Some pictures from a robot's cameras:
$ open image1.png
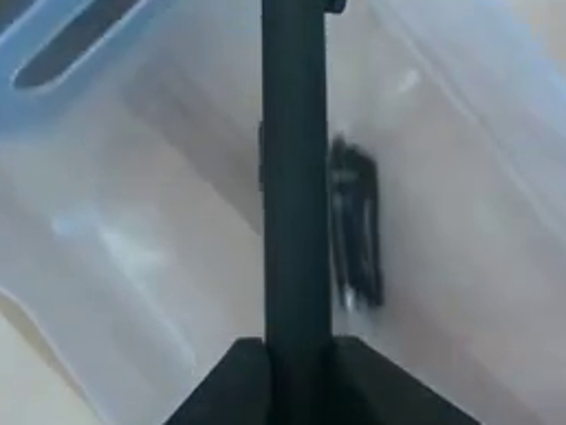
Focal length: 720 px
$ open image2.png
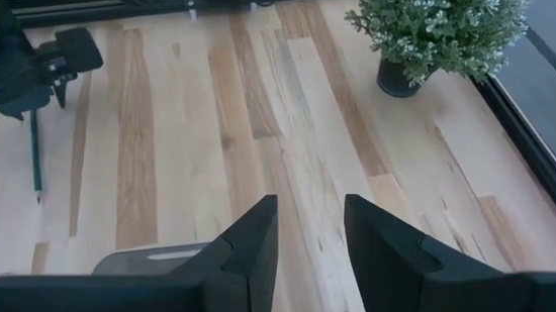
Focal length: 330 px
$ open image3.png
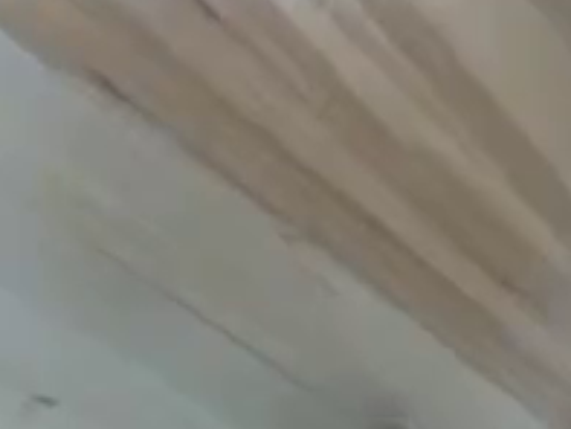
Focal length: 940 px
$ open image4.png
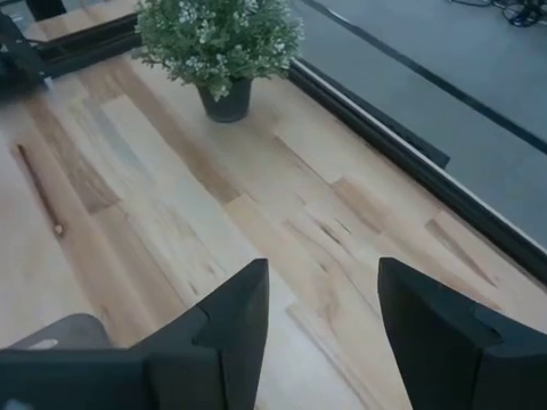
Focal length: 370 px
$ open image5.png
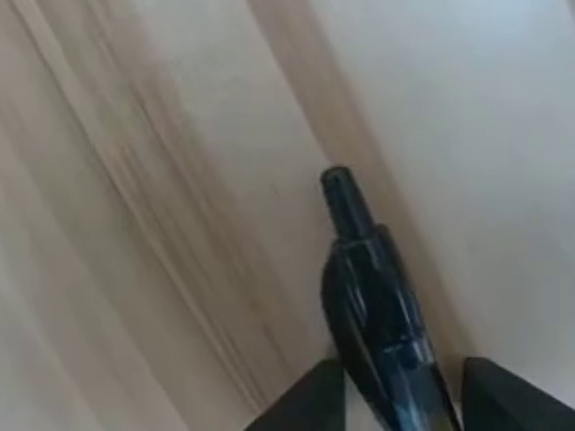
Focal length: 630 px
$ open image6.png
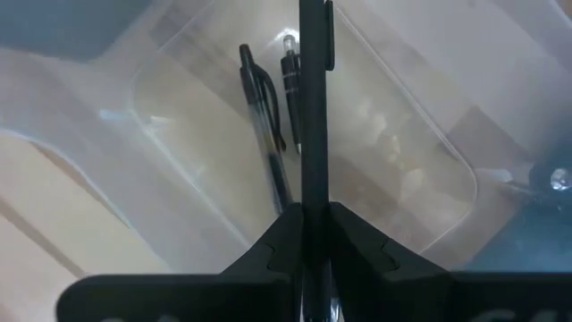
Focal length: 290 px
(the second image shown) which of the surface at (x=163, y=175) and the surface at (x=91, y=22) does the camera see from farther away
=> the surface at (x=91, y=22)
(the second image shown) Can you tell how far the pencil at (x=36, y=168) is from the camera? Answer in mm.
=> 412 millimetres
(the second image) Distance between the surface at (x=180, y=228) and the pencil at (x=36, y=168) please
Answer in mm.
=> 204 millimetres
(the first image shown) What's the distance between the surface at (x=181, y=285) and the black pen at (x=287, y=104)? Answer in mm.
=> 150 millimetres
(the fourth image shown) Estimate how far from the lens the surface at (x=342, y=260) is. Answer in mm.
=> 418 millimetres
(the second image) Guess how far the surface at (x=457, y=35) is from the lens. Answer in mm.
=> 349 millimetres
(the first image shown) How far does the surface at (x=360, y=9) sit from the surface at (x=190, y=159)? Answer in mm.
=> 72 millimetres
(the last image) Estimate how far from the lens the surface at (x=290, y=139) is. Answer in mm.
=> 156 millimetres
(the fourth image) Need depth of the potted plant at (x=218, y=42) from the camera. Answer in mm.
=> 396 millimetres
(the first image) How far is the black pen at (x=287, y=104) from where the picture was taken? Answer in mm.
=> 100 millimetres
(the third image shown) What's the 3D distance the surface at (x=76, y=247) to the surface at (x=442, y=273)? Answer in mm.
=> 36 millimetres
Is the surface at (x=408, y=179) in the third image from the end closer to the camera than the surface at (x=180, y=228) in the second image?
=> no
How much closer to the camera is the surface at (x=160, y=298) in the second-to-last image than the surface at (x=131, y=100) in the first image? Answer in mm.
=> 136 millimetres
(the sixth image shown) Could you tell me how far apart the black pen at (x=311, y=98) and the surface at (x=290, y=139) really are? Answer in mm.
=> 58 millimetres
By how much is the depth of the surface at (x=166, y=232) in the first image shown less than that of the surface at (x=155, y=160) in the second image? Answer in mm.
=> 185 millimetres
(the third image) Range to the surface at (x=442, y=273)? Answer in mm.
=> 93 millimetres
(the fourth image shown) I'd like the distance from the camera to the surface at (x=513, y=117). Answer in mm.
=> 1805 millimetres
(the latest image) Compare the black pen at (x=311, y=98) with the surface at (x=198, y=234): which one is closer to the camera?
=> the black pen at (x=311, y=98)
